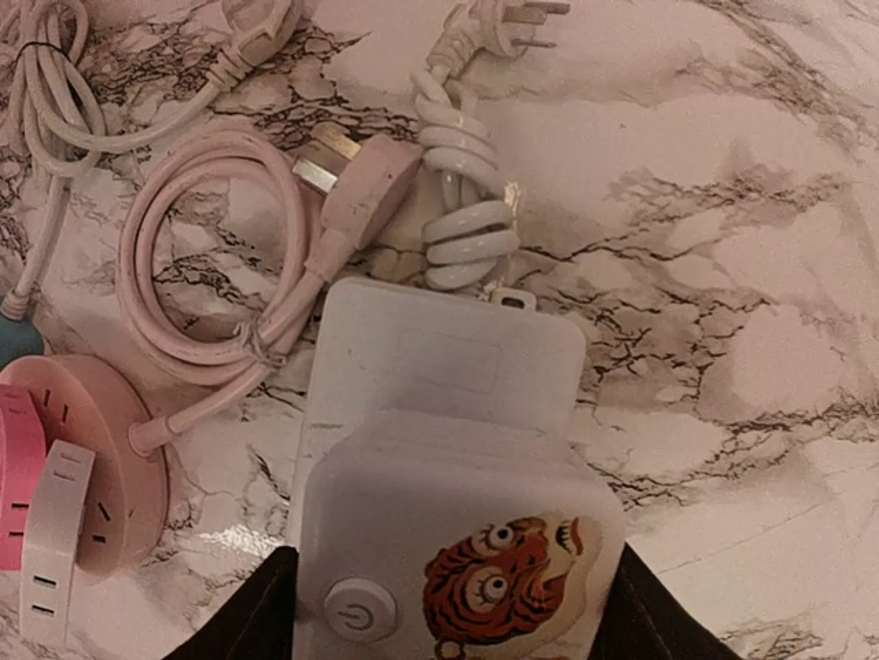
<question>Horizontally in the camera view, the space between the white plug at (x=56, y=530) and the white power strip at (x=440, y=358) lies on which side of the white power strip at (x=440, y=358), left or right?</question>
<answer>Left</answer>
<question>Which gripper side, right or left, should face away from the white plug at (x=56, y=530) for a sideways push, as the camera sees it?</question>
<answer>Right</answer>
